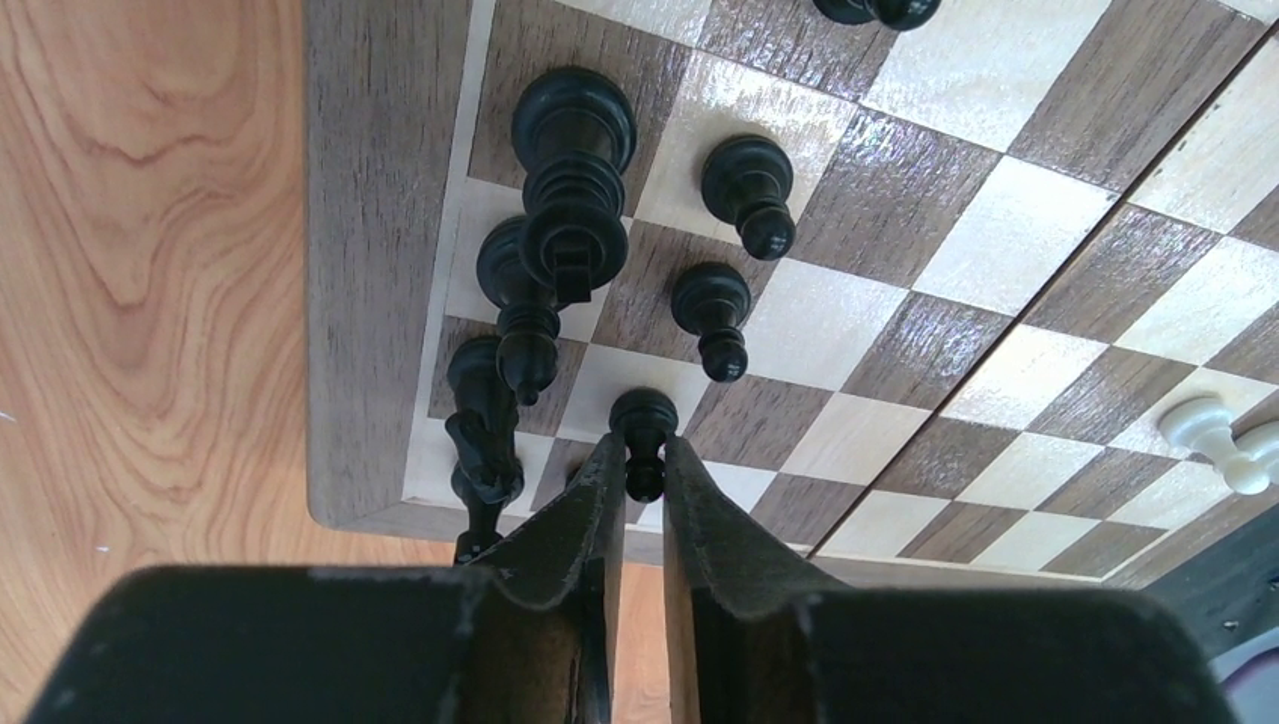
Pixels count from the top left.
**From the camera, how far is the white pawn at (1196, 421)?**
16.5 cm.

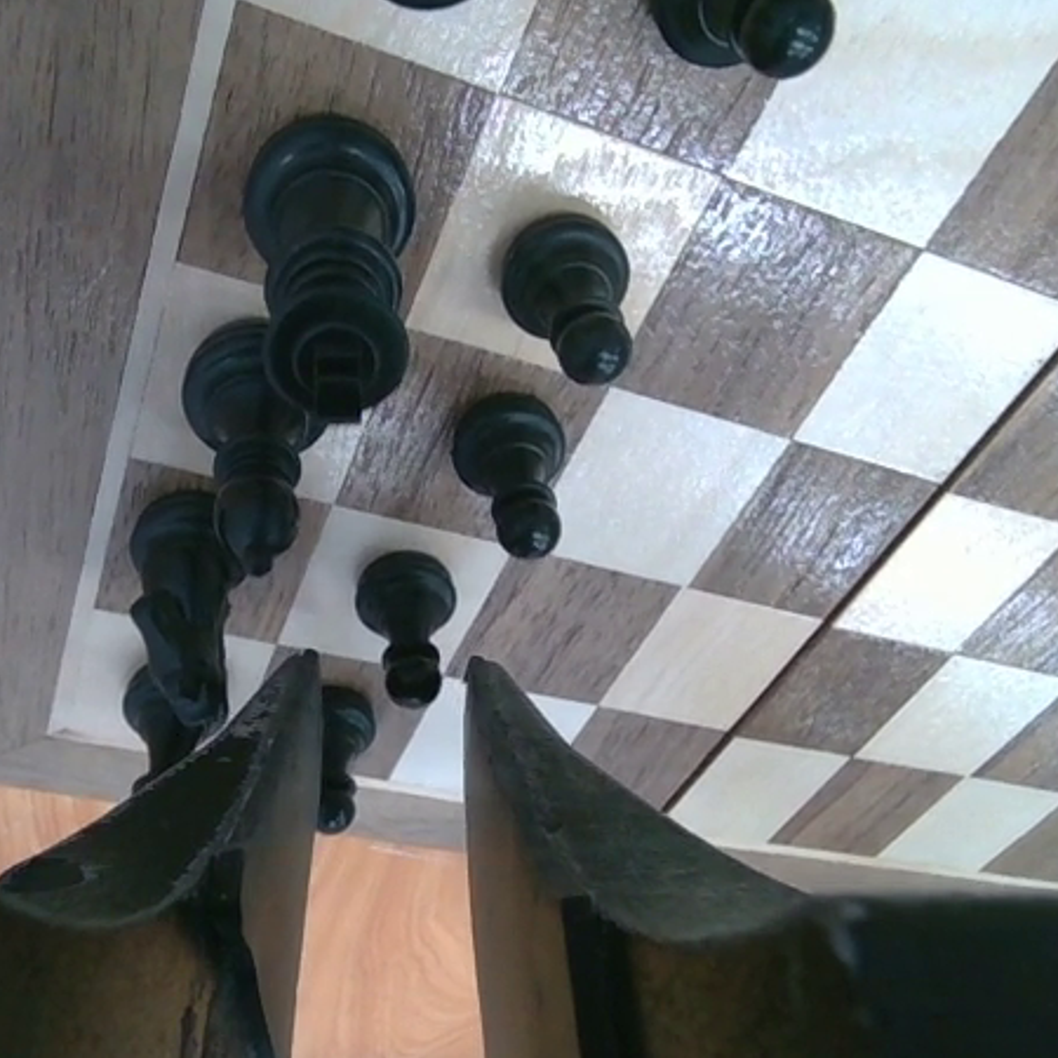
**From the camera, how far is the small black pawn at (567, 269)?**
11.8 cm.

